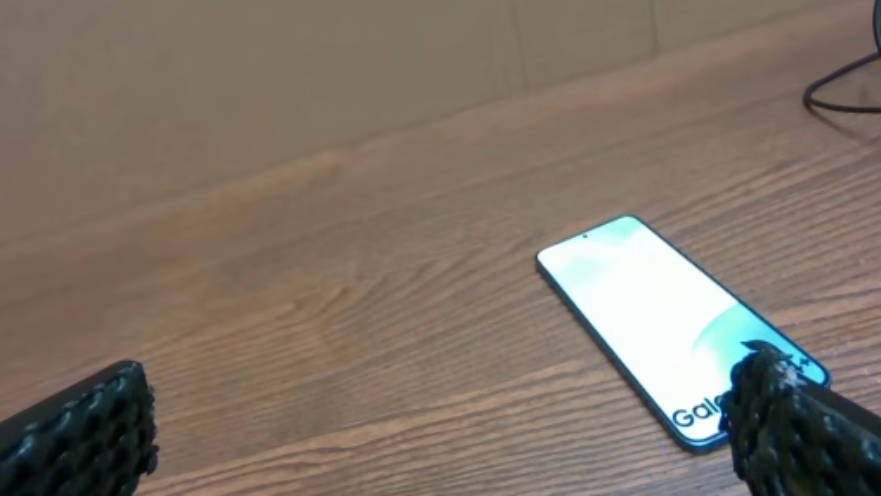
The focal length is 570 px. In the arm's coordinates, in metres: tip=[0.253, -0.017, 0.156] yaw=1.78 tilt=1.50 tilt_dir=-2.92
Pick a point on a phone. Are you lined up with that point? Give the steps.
Phone: at (672, 326)
Going straight down, the gripper lands: below the image
Error right in the image: about 0.096 m
Error up in the image: about 0.155 m
Image right, in the arm's axes = (cos(yaw), sin(yaw)) = (cos(1.78), sin(1.78)) = (-0.208, 0.978)
Image up, in the arm's axes = (-sin(yaw), cos(yaw)) = (-0.978, -0.208)
Move = error right * image right + error up * image up = 0.096 * (-0.208, 0.978) + 0.155 * (-0.978, -0.208) = (-0.172, 0.062) m
Goal = tip + move = (0.253, -0.017) + (-0.172, 0.062) = (0.081, 0.045) m
Length of the move = sqrt((-0.172)^2 + 0.062^2) = 0.183 m
Lined up (within 0.02 m)? 0.183 >= 0.02, so no
